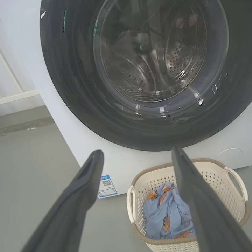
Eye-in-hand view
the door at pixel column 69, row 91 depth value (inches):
15.0
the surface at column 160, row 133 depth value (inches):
17.4
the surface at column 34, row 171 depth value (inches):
34.8
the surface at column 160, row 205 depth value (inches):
19.9
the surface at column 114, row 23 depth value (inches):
14.2
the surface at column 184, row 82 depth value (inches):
17.8
